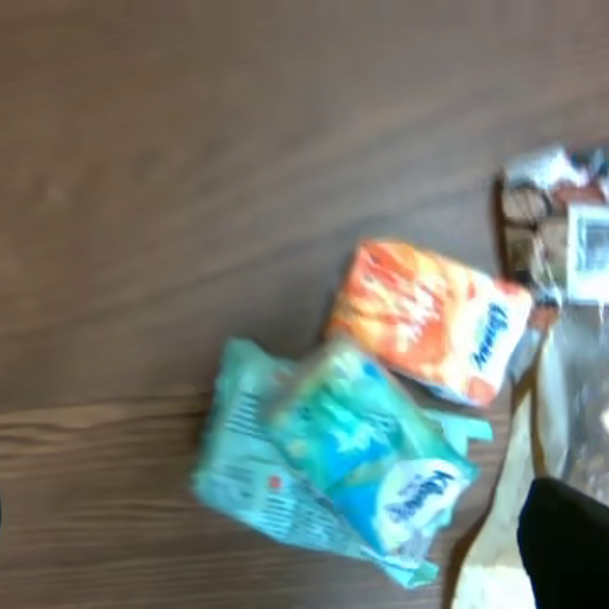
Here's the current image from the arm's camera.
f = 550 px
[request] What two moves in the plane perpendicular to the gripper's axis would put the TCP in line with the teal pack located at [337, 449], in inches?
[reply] right 1.3, then down 2.7
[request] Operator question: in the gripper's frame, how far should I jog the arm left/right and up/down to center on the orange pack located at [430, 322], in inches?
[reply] right 3.0, then down 1.4
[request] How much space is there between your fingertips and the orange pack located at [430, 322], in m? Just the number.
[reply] 0.160
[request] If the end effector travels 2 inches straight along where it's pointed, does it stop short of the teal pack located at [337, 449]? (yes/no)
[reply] yes
